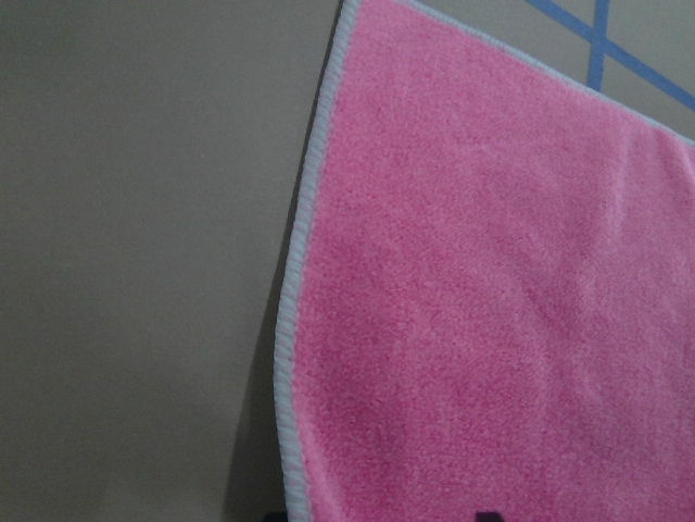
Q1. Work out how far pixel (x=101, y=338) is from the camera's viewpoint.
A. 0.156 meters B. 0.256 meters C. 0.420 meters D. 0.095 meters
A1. A.

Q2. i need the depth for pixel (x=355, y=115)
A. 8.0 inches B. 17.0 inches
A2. A.

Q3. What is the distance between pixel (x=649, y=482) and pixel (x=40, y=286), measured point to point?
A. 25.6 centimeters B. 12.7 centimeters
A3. A.

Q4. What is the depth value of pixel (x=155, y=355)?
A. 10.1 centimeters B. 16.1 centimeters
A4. B.

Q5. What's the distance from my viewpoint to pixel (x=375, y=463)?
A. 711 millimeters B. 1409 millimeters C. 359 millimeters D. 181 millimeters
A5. D.

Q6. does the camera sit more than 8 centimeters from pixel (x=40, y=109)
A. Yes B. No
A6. A.

